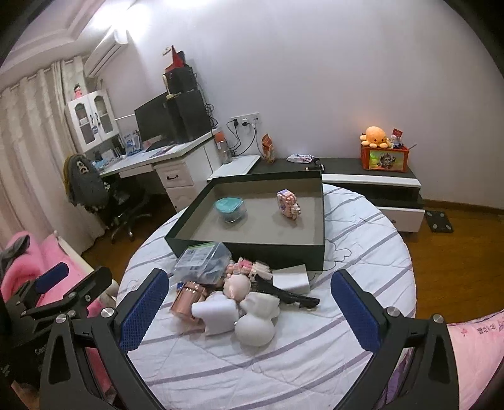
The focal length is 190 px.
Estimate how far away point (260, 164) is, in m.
1.459
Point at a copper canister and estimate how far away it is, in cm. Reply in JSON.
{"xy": [191, 294], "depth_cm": 25.1}
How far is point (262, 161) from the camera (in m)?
1.499
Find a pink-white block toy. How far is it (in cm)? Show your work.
Pixel: (287, 201)
Endpoints: (283, 190), (293, 219)
Size in the image = sqrt((293 - 283)^2 + (219 - 190)^2) = 31 px
Real size: about 6.2 cm
Depth = focal length * real size / size in the image = 190 * 6.2 / 31 = 38.0 cm
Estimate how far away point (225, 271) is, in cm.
27.0
